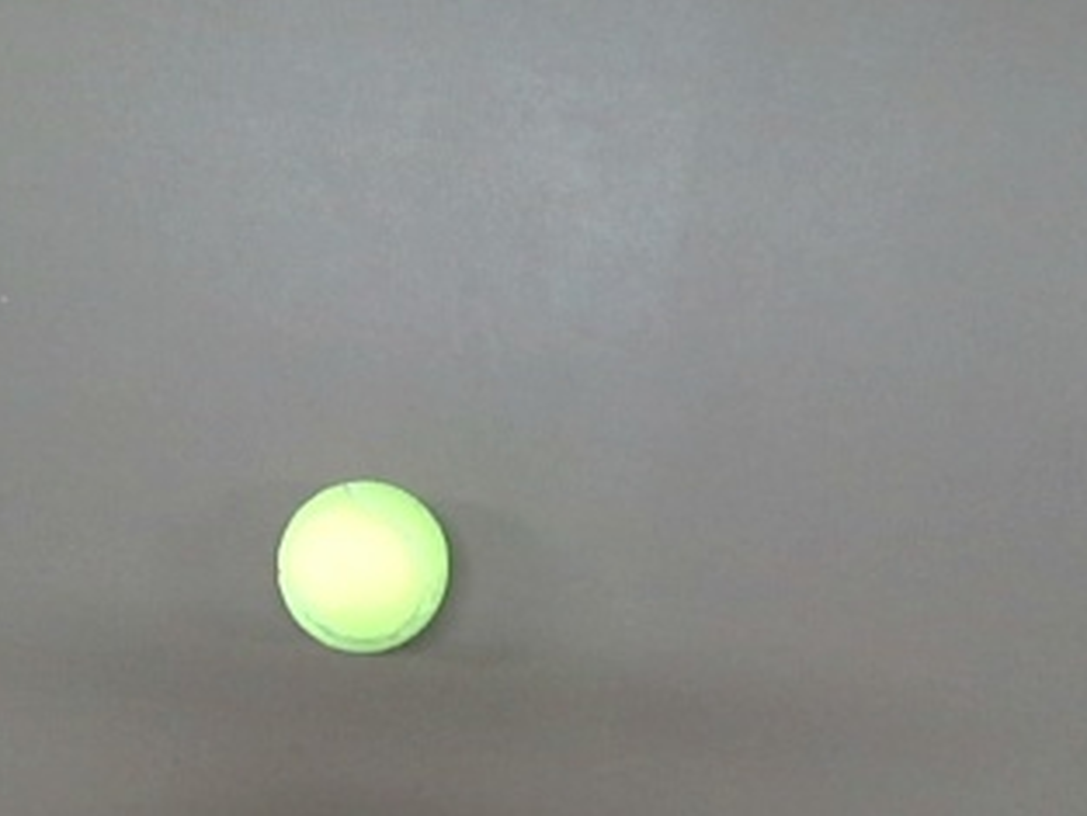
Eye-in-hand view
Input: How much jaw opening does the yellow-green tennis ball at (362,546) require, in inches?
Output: Best guess: 2.5 in.
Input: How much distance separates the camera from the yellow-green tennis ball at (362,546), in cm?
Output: Around 51.4 cm.
